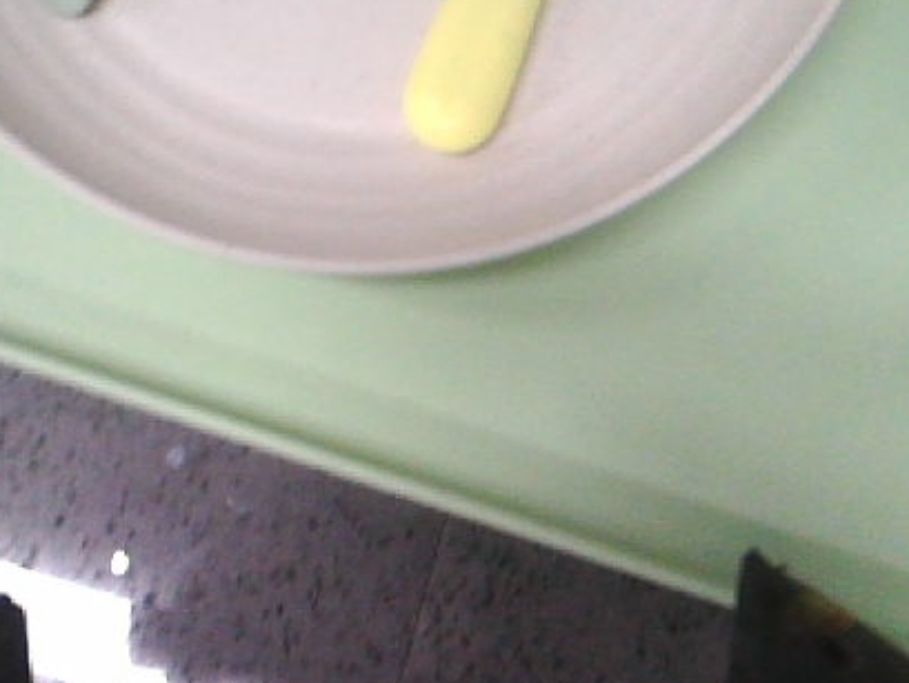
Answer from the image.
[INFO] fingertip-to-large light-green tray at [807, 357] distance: 0.165 m
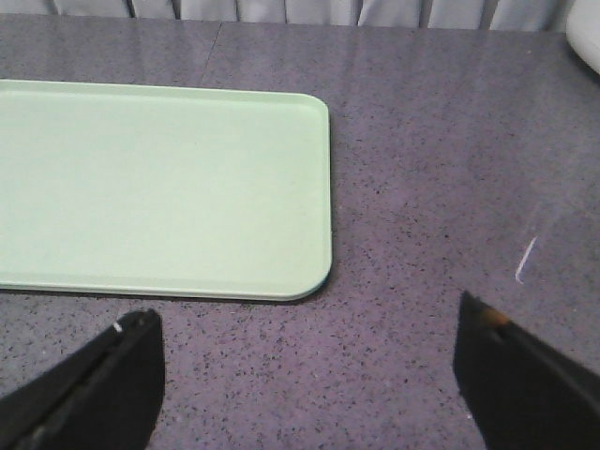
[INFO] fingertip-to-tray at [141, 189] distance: 0.310 m
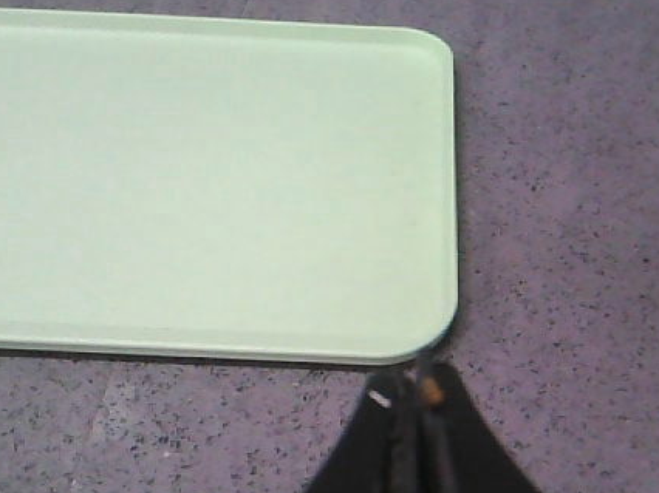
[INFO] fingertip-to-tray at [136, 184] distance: 0.312 m
